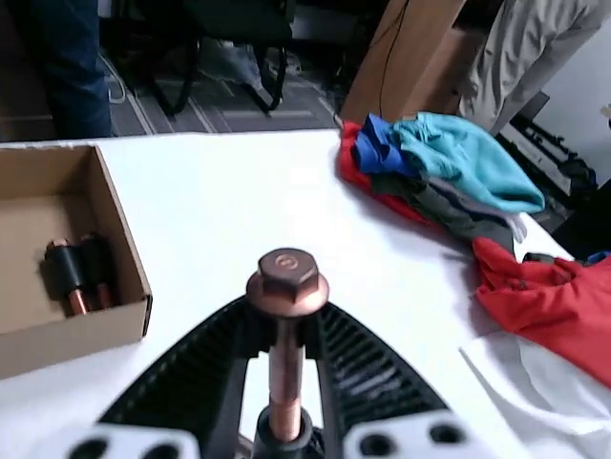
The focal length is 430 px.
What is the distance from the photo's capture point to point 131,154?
42.1 centimetres

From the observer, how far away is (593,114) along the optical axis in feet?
7.229

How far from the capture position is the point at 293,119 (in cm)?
200.0

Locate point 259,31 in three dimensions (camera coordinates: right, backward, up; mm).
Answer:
(-160, -1505, 690)

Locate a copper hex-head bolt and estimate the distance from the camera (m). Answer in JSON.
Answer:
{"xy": [286, 277], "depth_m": 0.110}

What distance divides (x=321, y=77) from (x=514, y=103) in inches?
39.89

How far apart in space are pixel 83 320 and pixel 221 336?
178 mm

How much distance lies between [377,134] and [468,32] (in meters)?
1.417

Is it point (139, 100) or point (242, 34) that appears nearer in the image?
point (242, 34)

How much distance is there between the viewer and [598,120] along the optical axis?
2193mm

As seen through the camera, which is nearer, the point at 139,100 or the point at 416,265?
the point at 416,265

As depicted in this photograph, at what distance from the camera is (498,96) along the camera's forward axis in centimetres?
175.0

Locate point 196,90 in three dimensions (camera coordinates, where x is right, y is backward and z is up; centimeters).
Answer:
(-46.9, -185.8, 59.8)

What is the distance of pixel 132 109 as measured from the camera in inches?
63.47

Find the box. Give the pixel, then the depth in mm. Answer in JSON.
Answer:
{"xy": [119, 239], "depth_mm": 302}

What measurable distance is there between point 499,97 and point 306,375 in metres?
1.758

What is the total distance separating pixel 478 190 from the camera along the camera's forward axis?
0.455 m

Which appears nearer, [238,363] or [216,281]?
[238,363]

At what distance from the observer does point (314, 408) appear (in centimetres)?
30.1
